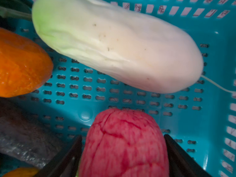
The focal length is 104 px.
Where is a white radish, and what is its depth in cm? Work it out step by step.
Location: (120, 48)
Opposite edges: (32, 11), (202, 72)
Apparent size = sqrt((202 - 32)^2 + (72 - 11)^2) = 181 px
Physical size ≈ 12.9 cm
Distance = focal length * physical size / apparent size = 104 * 12.9 / 181 = 7.4 cm
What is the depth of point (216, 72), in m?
0.111
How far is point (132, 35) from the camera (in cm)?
6.8
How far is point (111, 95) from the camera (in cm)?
11.8
